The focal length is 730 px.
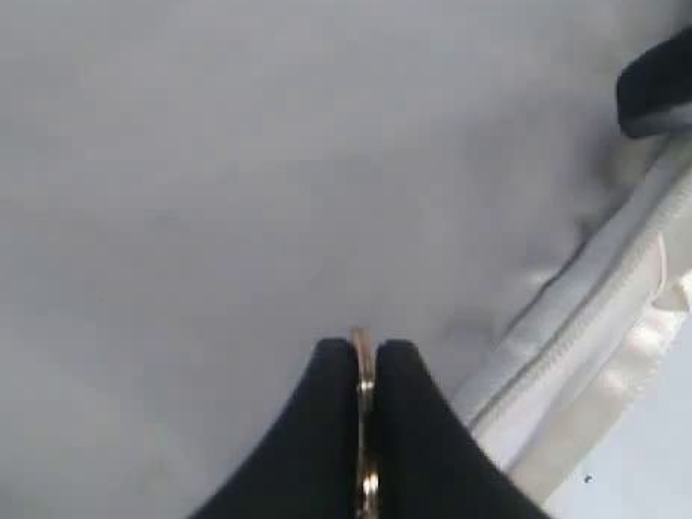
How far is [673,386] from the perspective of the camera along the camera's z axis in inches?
13.53

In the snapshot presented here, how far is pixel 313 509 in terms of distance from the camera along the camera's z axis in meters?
0.07

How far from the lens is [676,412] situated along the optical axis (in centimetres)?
34.4

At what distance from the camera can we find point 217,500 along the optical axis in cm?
7.5

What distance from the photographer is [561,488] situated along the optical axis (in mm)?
338

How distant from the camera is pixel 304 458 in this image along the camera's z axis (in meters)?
0.08

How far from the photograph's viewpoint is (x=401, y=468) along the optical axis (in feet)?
0.27

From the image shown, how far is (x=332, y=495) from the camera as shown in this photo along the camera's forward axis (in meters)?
0.08
